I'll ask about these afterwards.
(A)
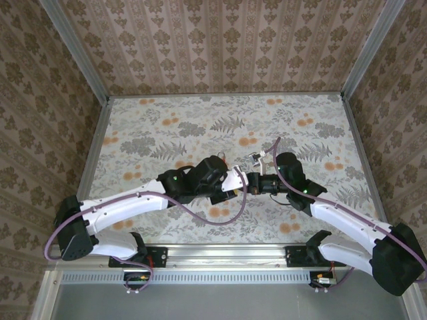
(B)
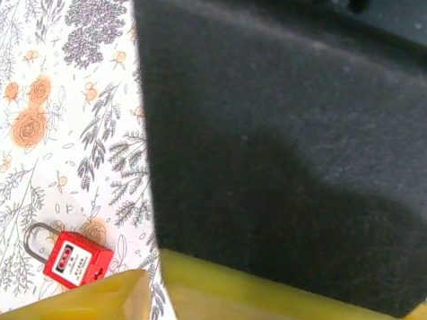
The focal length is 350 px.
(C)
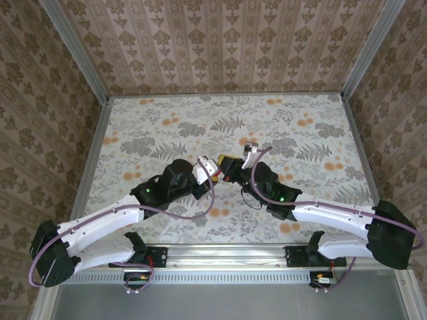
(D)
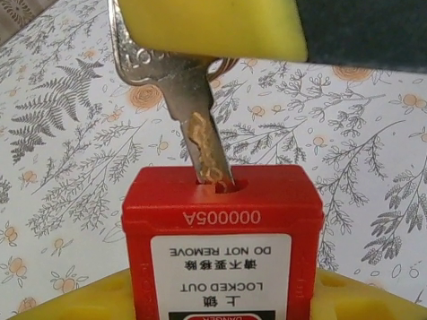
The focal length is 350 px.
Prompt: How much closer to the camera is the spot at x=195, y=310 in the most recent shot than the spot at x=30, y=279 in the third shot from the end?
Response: 242 millimeters

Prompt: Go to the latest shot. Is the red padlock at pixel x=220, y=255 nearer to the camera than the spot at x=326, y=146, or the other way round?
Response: the red padlock at pixel x=220, y=255

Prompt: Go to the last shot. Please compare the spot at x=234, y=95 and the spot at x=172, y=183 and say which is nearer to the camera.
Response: the spot at x=172, y=183

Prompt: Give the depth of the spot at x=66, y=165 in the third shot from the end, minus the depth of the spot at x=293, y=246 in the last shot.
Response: 268 millimeters

